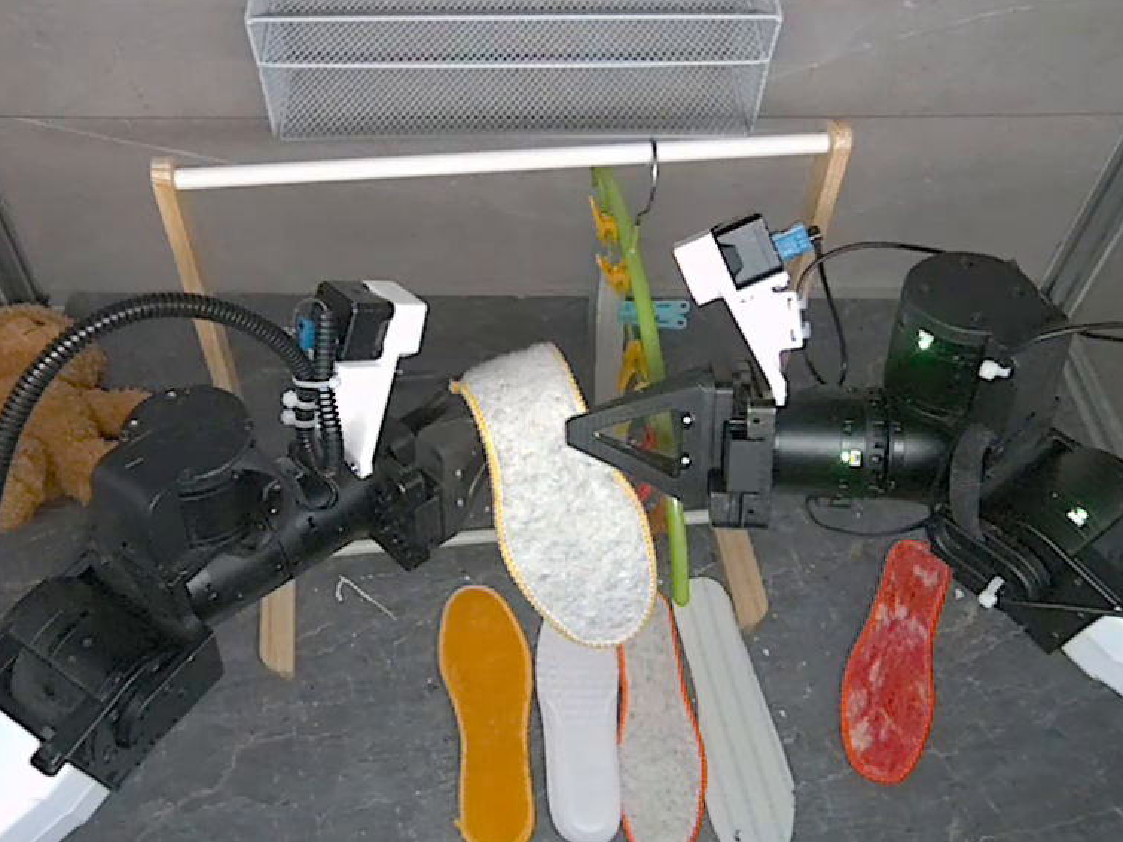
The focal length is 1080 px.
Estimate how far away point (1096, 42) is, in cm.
103.7
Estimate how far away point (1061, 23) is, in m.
1.01
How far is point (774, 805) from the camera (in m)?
0.87
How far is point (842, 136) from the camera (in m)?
0.68
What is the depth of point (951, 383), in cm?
47.9
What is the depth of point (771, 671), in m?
0.95
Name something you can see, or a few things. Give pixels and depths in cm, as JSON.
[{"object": "grey striped insole", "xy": [751, 804], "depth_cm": 87.0}, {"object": "yellow fuzzy insole", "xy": [487, 652], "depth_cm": 94.6}, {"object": "red orange-edged insole", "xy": [890, 692], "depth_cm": 92.5}, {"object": "white wire mesh basket", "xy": [702, 45], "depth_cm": 90.5}]
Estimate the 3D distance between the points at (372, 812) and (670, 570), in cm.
35.5
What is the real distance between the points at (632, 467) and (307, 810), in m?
0.48
